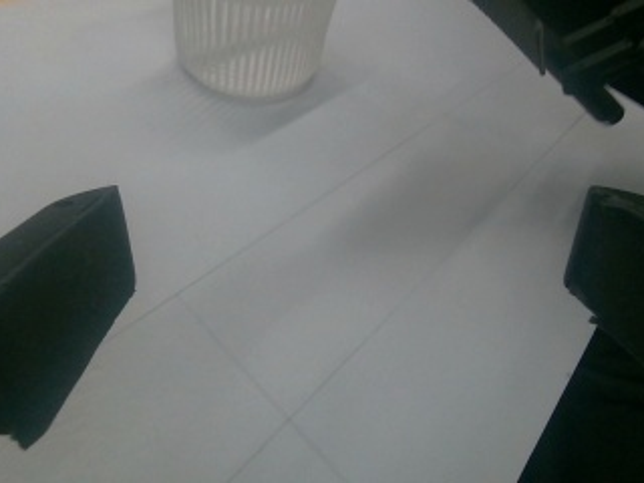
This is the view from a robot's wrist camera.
Q1. What's the distance between pixel (x=488, y=89) and pixel (x=190, y=153)? (Unit: inches) Just the number.
A1. 13

Q2. Which of pixel (x=469, y=153) and pixel (x=190, y=153) is at the front, depth-wise?
A2. pixel (x=190, y=153)

Q3. Which is closer: pixel (x=244, y=232), pixel (x=409, y=61)?
A3. pixel (x=244, y=232)

Q4. Which one is farther, camera-wise: pixel (x=222, y=204) or pixel (x=488, y=89)?
A4. pixel (x=488, y=89)

Q5. Where along the depth axis is pixel (x=492, y=331), counting from the camera? (Unit: inches) Just the number.
A5. 11

Q6. Any idea how far pixel (x=222, y=204) is from pixel (x=409, y=61)? (Unit: inches) Just the number.
A6. 11

Q7. Estimate the distance that separates pixel (x=469, y=153) and pixel (x=492, y=331). (Unit: inches) Just the number.
A7. 7

